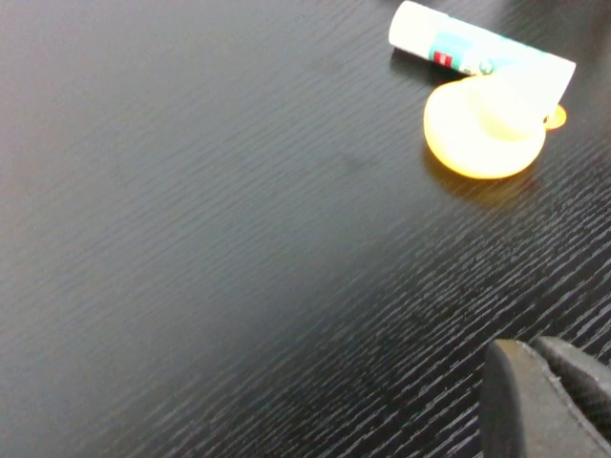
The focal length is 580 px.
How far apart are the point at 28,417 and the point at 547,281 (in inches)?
8.02

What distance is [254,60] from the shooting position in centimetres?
28.8

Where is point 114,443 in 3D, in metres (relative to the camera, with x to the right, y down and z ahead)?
(-0.071, 0.077, 0.215)

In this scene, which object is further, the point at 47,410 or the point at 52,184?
the point at 52,184

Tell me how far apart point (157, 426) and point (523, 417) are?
16.6 centimetres

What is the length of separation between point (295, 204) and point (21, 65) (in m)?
0.177

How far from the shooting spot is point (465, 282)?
0.223 meters

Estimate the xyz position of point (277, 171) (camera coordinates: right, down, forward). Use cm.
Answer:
(-1.4, -2.8, 25.8)

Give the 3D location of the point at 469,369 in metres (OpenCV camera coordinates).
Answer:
(0.058, 0.048, 0.209)

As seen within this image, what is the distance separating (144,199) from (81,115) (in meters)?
0.064

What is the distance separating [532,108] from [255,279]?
0.122 meters

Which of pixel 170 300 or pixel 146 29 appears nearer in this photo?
pixel 170 300

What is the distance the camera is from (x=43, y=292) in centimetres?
24.8

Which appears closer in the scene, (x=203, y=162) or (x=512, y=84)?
(x=512, y=84)

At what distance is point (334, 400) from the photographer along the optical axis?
8.29 inches

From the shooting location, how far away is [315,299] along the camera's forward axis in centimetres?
22.9

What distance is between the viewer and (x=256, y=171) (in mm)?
259

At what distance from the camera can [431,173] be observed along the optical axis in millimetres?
246

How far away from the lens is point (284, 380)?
8.51 inches

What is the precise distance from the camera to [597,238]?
0.223m

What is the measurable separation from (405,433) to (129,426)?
0.101m
